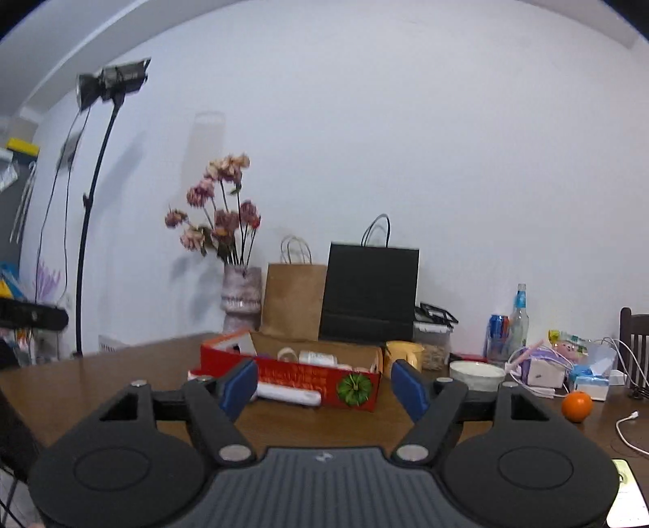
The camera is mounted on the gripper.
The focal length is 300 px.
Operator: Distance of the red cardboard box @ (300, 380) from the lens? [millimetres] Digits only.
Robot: 491
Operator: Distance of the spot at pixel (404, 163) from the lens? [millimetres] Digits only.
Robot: 897
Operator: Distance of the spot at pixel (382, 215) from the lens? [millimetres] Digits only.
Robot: 917
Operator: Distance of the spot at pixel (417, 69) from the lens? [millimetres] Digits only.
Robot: 875
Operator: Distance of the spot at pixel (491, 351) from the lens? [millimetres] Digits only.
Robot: 763
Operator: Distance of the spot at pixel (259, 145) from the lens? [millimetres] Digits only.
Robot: 1022
